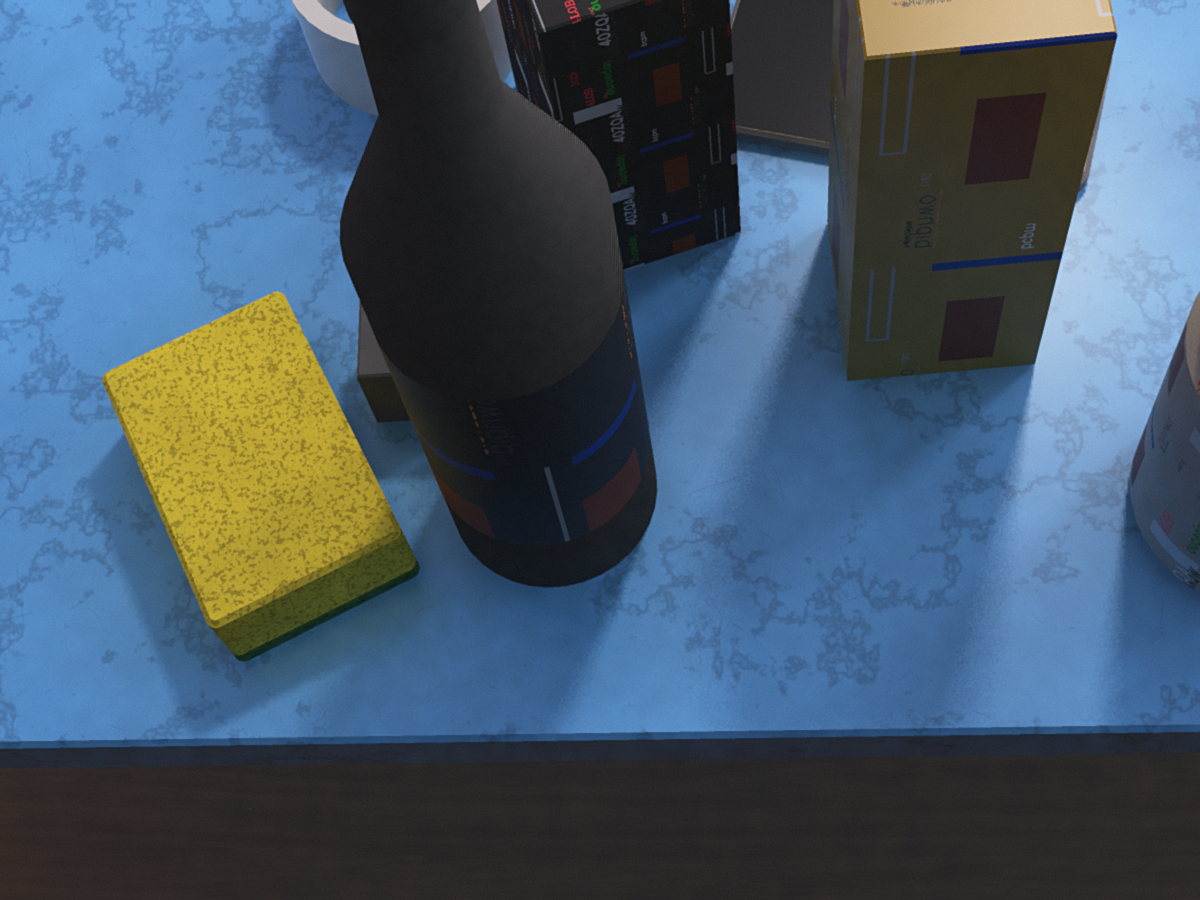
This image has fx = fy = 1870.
Taking the box at (956, 173) as the reference, the sponge at (258, 477) is farther away by 9cm.
The depth at the surface at (581, 496) is 60cm.
The surface at (66, 517) appears at a camera distance of 70cm.
Between the surface at (1049, 68) and the surface at (103, 314), the nearer to the camera turns out to be the surface at (1049, 68).
The Euclidean distance from the box at (956, 173) to the sponge at (258, 477) measures 26cm.
The vector from the surface at (1049, 68) to the surface at (1118, 154) has a length of 21cm.
